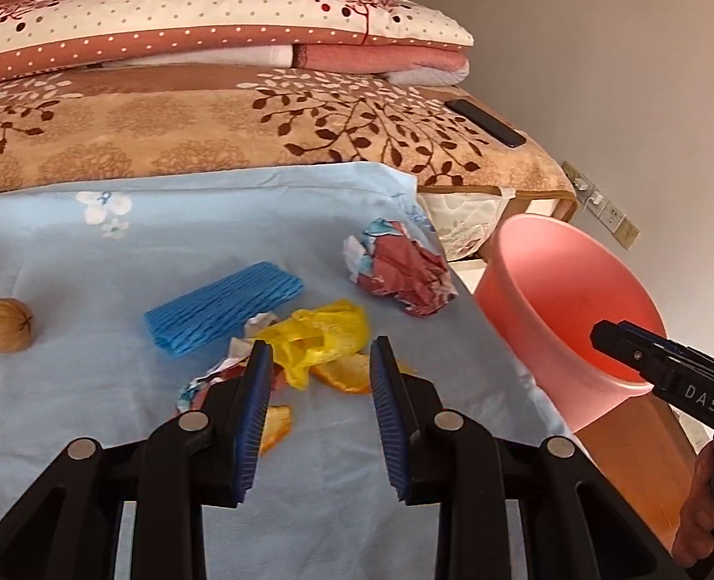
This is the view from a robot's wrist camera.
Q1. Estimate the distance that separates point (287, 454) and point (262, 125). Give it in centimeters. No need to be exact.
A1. 35 cm

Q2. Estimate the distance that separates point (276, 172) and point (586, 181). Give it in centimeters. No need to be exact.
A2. 134 cm

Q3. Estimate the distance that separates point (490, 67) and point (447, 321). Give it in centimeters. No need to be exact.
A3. 174 cm

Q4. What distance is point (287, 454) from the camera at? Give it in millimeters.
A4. 183 mm

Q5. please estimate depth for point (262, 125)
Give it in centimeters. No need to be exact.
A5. 40 cm

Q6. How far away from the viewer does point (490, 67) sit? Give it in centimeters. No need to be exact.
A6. 152 cm

